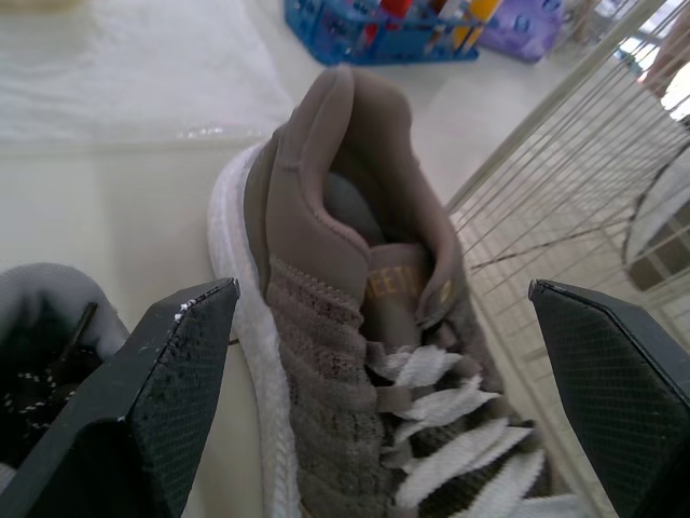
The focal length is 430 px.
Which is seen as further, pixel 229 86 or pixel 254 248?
pixel 229 86

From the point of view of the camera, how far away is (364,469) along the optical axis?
11.2 centimetres

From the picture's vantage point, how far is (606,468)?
7.3cm

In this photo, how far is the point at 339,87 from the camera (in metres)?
0.13

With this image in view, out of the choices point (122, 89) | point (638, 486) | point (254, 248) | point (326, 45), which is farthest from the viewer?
point (326, 45)

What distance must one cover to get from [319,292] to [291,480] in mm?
57

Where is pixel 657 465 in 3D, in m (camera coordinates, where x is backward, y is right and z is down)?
(-0.061, 0.045, 0.030)

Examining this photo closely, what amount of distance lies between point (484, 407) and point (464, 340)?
0.075 feet

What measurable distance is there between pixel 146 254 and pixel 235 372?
0.07m

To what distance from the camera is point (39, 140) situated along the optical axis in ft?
0.67

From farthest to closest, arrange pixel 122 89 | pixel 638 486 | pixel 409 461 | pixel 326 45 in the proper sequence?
pixel 326 45, pixel 122 89, pixel 409 461, pixel 638 486

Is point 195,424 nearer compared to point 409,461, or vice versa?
point 195,424

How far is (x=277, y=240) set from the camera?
0.14 meters

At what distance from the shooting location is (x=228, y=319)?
0.319ft

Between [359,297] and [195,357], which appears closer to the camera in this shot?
[195,357]

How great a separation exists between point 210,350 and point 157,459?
0.03m

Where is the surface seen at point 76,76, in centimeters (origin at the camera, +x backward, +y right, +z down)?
(-23.6, -15.3, -10.3)

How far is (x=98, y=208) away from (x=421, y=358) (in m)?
0.16

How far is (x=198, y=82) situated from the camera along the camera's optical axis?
0.892 ft

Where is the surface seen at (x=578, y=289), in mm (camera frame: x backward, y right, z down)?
(-90, 49, 7)

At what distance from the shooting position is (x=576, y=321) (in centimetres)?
8.4

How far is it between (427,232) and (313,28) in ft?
0.91

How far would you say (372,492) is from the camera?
110 millimetres
